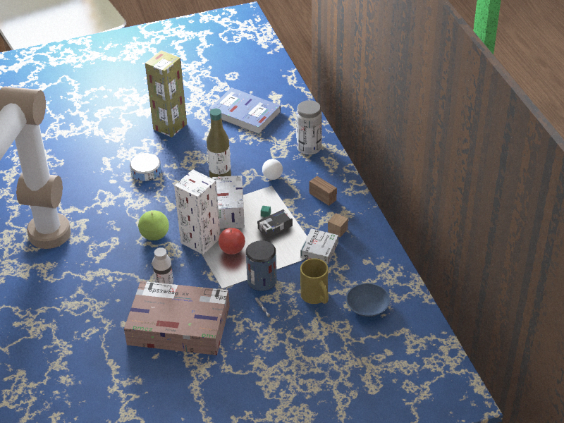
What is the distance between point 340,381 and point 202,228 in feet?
1.774

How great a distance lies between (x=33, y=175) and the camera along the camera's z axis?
2.706 metres

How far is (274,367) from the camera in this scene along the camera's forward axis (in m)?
2.552

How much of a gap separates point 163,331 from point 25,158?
21.48 inches

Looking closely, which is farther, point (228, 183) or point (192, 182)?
point (228, 183)

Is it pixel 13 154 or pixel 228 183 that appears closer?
pixel 228 183

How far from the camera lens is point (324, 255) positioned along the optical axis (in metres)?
2.772

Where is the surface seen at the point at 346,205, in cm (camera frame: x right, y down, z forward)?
(17.3, -1.6, 294.9)

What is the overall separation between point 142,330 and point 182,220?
0.346 meters

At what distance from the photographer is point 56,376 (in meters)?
2.546

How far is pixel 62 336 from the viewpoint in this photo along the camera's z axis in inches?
103.65

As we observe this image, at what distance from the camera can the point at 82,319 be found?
267.2 centimetres

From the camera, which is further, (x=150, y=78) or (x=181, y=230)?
(x=150, y=78)

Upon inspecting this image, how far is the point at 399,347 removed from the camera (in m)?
2.588

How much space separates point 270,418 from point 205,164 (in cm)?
88.7

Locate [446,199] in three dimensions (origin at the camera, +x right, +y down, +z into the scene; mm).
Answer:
(449, -32, 3010)

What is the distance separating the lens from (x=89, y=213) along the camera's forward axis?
9.659ft

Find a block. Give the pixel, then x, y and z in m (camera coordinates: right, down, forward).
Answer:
(323,190), at (0.110, -0.055, 2.931)

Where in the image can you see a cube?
(338, 225)
